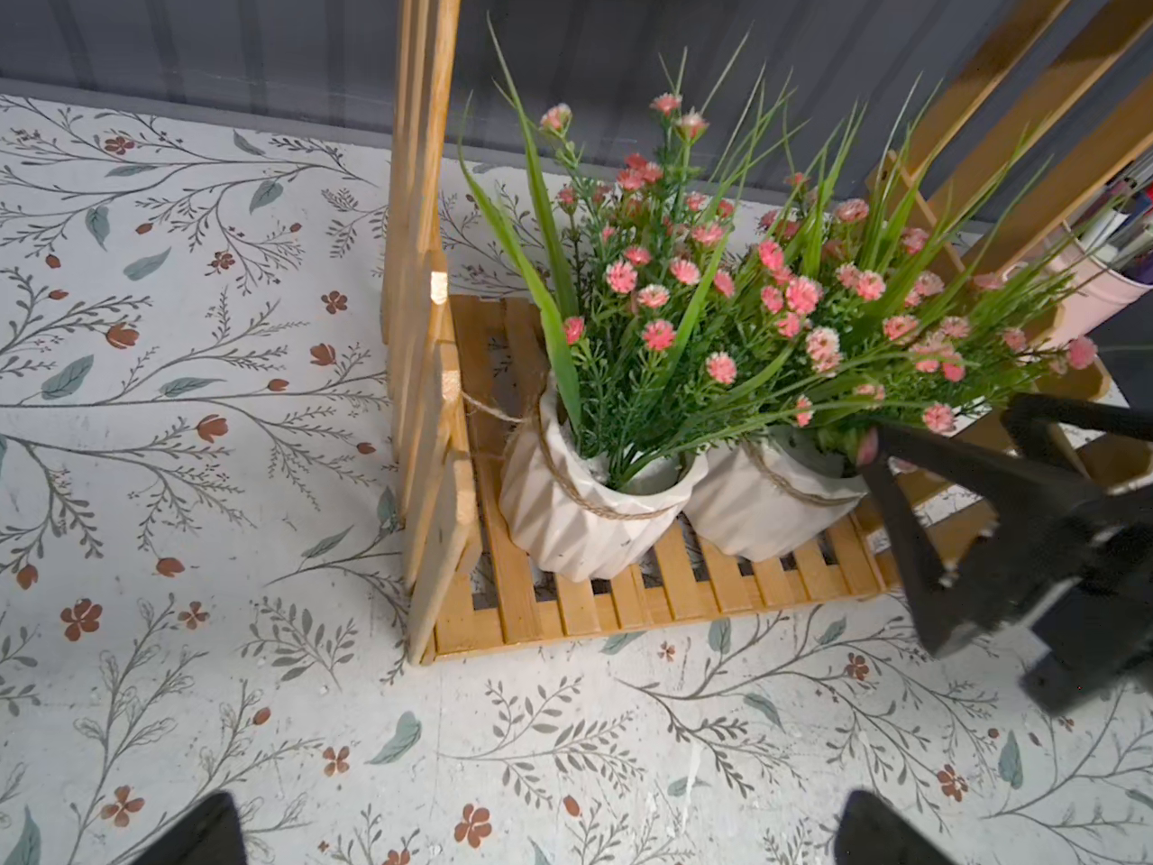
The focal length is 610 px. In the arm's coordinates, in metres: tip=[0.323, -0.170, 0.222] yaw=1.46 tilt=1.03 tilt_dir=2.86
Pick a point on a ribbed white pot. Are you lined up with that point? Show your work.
Ribbed white pot: at (581, 543)
Spot straight below the gripper: (410, 848)
Gap right in the picture ≈ 0.063 m
Gap up in the picture ≈ 0.117 m
Picture right, in the arm's axes = (cos(yaw), sin(yaw)) = (cos(1.46), sin(1.46)) = (0.111, 0.994)
Picture up, in the arm's axes = (-sin(yaw), cos(yaw)) = (-0.994, 0.111)
Move = gap right · picture right + gap up · picture up = 0.063 · (0.111, 0.994) + 0.117 · (-0.994, 0.111) = (-0.109, 0.076) m
Goal = tip + move = (0.323, -0.170) + (-0.109, 0.076) = (0.214, -0.094) m
Length of the move = √((-0.109)² + 0.076²) = 0.133 m
Lined up (within 0.02 m)? 0.133 ≥ 0.02, so no
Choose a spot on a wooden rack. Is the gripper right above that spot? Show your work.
Wooden rack: at (486, 626)
Spot straight below the gripper: (410, 848)
Gap right in the picture ≈ 0.027 m
Gap up in the picture ≈ 0.089 m
Picture right, in the arm's axes = (cos(yaw), sin(yaw)) = (cos(1.46), sin(1.46)) = (0.111, 0.994)
Picture up, in the arm's axes = (-sin(yaw), cos(yaw)) = (-0.994, 0.111)
Move = gap right · picture right + gap up · picture up = 0.027 · (0.111, 0.994) + 0.089 · (-0.994, 0.111) = (-0.085, 0.037) m
Goal = tip + move = (0.323, -0.170) + (-0.085, 0.037) = (0.238, -0.133) m
Length of the move = √((-0.085)² + 0.037²) = 0.093 m
Lined up (within 0.02 m)? 0.093 ≥ 0.02, so no
